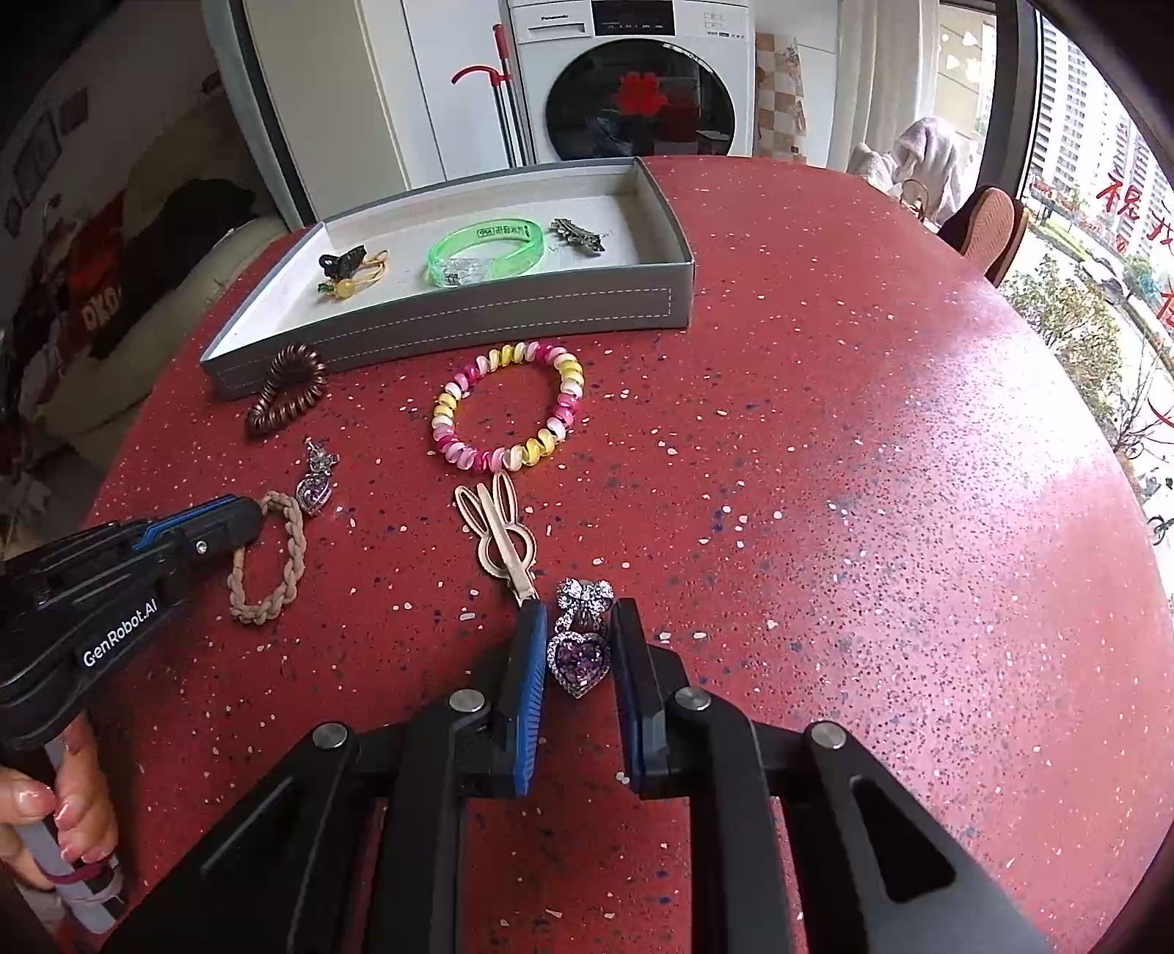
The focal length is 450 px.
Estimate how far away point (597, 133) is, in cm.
89.4
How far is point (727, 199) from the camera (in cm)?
30.3
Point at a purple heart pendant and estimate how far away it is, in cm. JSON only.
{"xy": [579, 657], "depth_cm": 11.7}
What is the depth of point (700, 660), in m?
0.124
